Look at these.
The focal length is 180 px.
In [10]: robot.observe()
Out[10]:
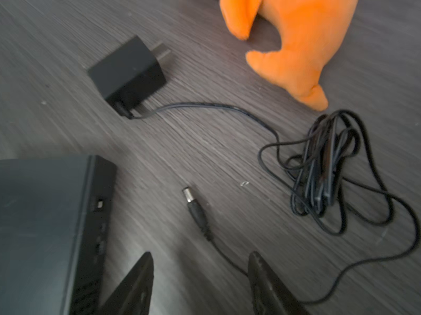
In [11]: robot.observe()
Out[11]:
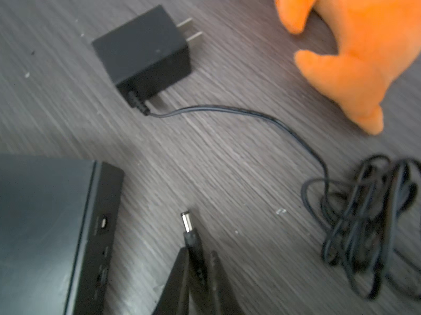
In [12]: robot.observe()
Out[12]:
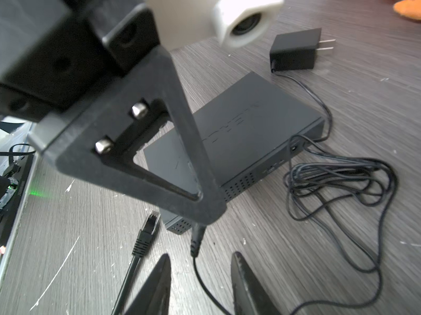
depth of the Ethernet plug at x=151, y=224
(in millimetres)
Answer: 176
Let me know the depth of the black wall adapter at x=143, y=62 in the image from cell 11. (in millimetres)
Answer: 100
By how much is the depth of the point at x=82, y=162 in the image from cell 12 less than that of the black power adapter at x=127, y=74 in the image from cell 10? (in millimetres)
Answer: 60
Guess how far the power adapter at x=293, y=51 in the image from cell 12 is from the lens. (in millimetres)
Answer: 205
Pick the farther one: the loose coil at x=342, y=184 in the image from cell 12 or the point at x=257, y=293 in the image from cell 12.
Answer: loose coil at x=342, y=184 in the image from cell 12
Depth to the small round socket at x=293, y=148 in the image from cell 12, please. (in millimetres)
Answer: 157
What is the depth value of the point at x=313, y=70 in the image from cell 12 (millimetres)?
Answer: 213
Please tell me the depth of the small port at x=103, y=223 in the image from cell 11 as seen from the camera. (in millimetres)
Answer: 90
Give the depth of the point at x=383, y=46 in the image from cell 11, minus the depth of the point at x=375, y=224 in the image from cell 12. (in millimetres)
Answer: -28
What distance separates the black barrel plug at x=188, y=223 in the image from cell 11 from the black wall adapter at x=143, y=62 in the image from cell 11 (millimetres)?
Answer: 90
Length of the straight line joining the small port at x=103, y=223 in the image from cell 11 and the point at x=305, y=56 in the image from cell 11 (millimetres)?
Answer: 148
